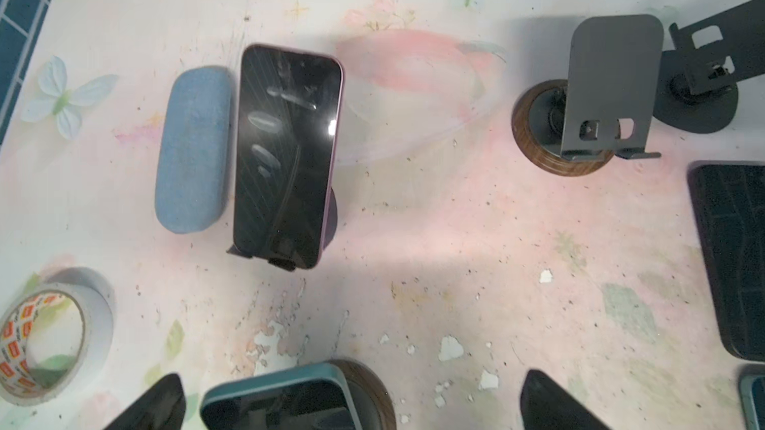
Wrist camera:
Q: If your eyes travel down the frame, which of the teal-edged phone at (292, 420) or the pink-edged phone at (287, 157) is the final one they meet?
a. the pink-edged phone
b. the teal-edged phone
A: b
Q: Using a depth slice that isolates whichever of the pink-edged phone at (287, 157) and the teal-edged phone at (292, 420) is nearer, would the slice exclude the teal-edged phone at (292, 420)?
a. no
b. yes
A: a
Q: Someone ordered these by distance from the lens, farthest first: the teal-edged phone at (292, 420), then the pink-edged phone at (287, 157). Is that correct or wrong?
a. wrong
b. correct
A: a
